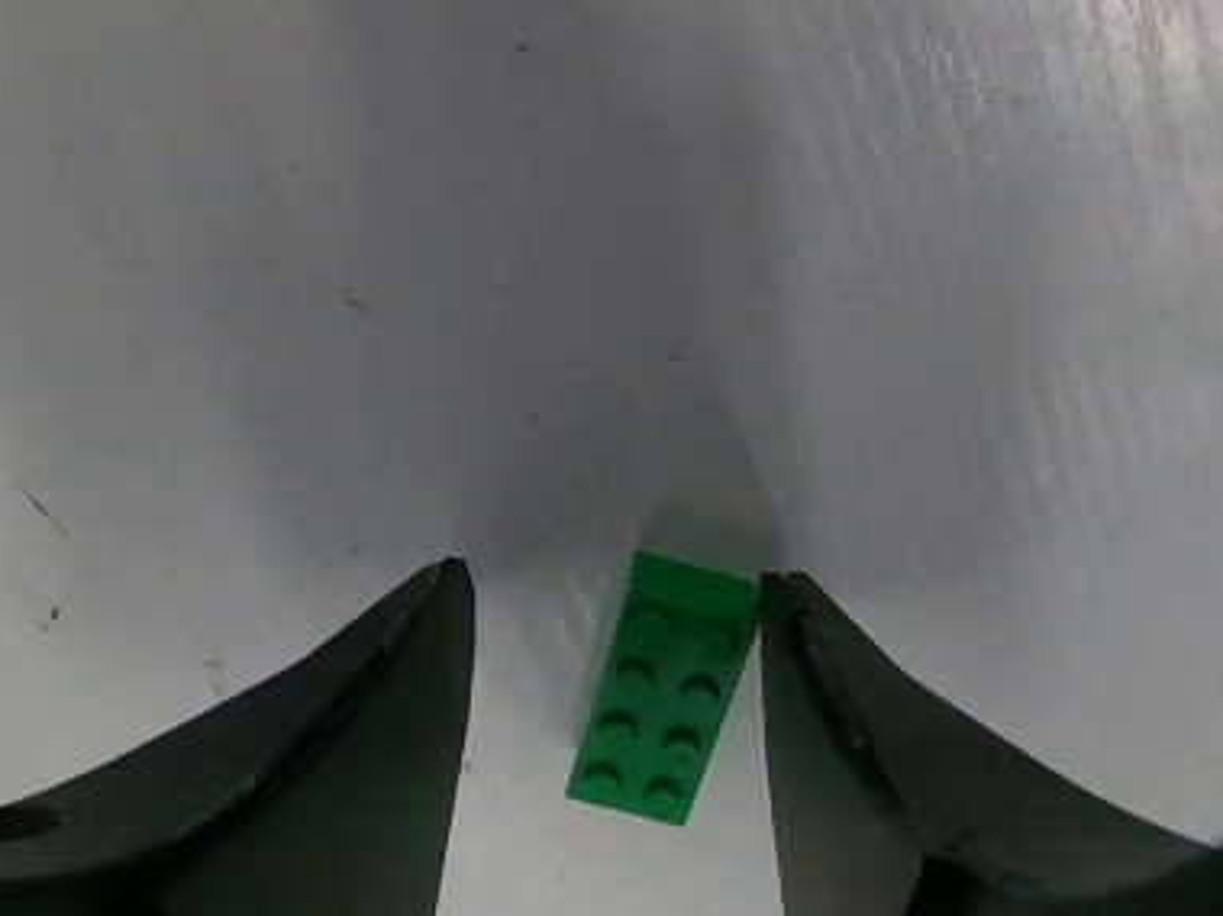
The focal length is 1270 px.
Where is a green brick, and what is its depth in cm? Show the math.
Pixel: (685, 617)
Edge pixels: (604, 673), (728, 709)
Span in pixels = √((728 − 604)² + (709 − 673)²) = 129 px
Real span ≈ 1.5 cm
Depth = focal length × real span / span in pixels = 1270 × 1.5 / 129 = 14.8 cm
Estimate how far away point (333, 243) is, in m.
0.14
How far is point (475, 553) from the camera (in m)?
0.15
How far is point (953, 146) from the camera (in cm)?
13.0
